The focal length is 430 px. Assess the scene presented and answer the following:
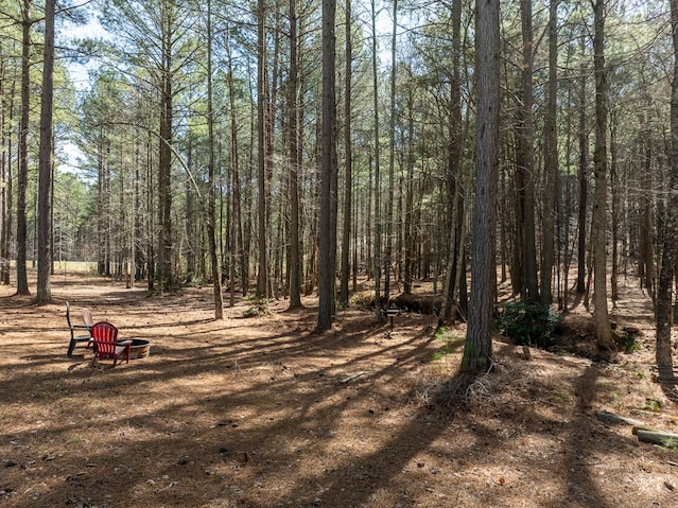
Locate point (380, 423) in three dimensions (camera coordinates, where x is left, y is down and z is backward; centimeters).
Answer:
(-49, 202, -513)

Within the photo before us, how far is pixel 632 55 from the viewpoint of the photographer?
8054 millimetres

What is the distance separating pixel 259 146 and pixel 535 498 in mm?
12567

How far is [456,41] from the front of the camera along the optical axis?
10.4 m

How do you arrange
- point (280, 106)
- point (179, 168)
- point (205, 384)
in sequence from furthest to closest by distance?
point (179, 168) > point (280, 106) > point (205, 384)

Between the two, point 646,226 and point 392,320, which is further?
point 646,226

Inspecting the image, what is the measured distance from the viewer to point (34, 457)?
3.74m

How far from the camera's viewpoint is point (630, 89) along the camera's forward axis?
1268 cm

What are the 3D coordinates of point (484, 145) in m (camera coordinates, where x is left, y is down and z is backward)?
(-2.08, -1.55, -6.16)

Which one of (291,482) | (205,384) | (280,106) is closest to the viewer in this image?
(291,482)

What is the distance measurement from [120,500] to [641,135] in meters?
17.6

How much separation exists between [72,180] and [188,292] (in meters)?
30.5

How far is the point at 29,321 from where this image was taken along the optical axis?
33.0ft

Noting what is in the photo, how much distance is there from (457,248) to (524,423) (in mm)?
7711

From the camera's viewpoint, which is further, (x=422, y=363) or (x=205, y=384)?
(x=422, y=363)

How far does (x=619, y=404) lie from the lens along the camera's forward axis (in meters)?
6.24

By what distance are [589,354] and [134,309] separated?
13.3 metres

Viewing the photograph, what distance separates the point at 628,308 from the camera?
16092 millimetres

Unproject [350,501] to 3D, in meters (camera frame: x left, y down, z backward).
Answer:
(-0.09, 1.95, -3.40)

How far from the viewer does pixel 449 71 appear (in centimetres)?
1154

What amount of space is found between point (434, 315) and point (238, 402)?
27.2 ft

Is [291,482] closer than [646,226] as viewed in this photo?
Yes

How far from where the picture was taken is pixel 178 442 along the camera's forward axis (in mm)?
4240
